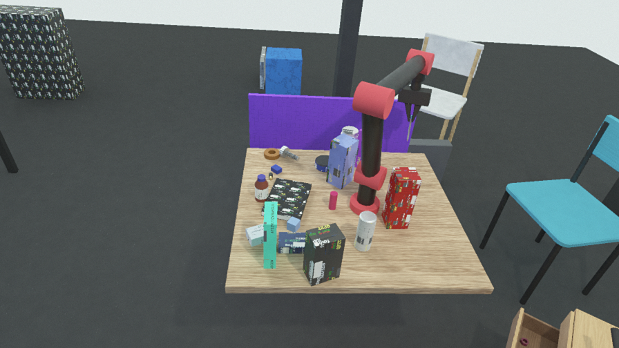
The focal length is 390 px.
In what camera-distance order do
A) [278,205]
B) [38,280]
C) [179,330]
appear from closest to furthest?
[278,205] → [179,330] → [38,280]

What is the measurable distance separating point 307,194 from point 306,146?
58.8cm

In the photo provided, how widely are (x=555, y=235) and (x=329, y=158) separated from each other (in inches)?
43.60

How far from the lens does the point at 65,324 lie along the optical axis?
1.712 meters

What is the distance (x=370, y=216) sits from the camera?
1.172 metres

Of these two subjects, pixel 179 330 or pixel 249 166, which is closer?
pixel 249 166

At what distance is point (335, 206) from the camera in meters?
1.379

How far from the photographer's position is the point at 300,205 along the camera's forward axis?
1.363 metres

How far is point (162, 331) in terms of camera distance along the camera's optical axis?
5.636ft

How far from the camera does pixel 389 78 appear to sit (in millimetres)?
1139

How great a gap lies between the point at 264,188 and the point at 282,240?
0.756 feet

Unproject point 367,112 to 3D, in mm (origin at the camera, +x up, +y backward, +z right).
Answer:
(165, -1038, 157)

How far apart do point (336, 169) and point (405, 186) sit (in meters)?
0.319

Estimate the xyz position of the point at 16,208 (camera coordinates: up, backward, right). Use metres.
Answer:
(-0.202, -2.279, -1.731)

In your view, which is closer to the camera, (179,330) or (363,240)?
(363,240)

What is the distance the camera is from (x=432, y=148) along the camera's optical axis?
2.535 m

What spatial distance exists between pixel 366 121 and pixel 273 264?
0.497 meters

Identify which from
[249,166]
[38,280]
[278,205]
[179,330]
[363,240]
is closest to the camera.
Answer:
[363,240]

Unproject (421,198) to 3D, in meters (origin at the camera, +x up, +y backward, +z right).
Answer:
(-0.094, -1.475, 0.427)

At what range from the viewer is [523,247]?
2.292m

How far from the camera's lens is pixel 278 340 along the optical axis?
1717mm

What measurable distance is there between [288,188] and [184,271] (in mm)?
910

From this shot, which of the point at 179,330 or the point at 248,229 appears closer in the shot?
the point at 248,229
